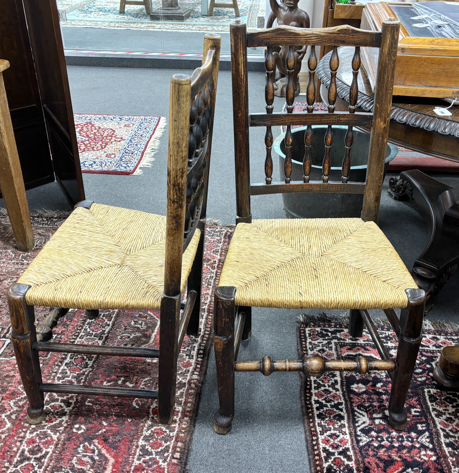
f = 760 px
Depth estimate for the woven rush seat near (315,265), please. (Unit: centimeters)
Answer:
The woven rush seat near (315,265) lies at roughly 201.4 cm from the camera.
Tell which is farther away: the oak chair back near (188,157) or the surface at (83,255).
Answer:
Of the oak chair back near (188,157) and the surface at (83,255), the more remote from the camera is the surface at (83,255).
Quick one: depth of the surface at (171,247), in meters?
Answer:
Seen from the camera, the surface at (171,247) lies at a depth of 1.812 m.
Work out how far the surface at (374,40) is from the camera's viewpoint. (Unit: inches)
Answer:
Along the camera's viewing axis, the surface at (374,40) is 78.2 in out.
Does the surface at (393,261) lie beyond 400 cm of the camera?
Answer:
No.
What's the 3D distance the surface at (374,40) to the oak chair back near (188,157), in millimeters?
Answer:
distance from the surface at (374,40) to the oak chair back near (188,157) is roughly 614 mm
